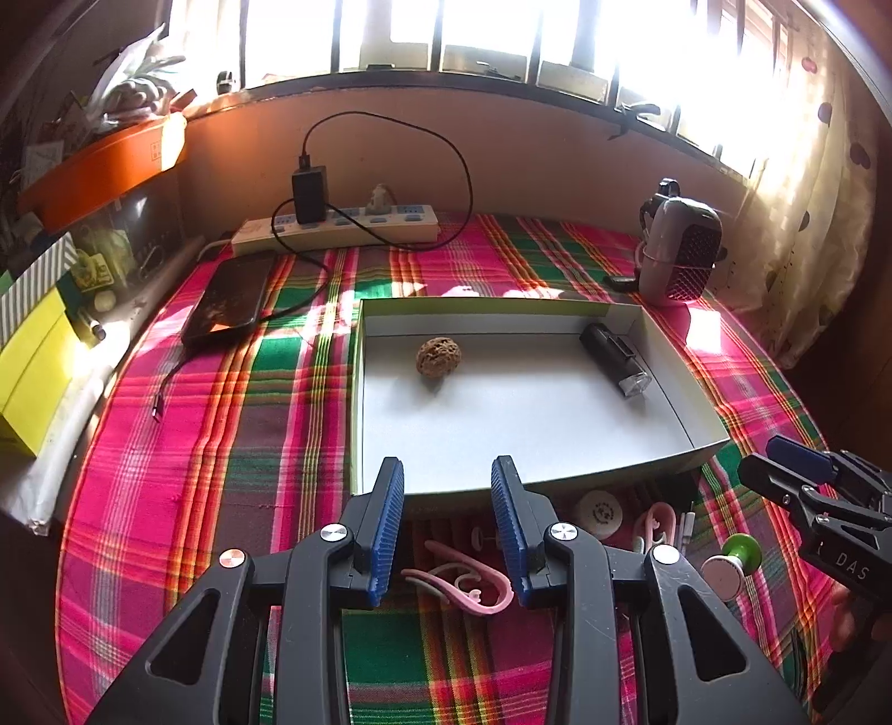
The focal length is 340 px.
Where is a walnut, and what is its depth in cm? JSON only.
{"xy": [438, 356], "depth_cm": 21.8}
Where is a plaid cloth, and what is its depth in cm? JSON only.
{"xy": [243, 464], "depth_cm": 17.6}
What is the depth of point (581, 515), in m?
0.154
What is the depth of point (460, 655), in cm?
12.0
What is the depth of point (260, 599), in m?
0.061
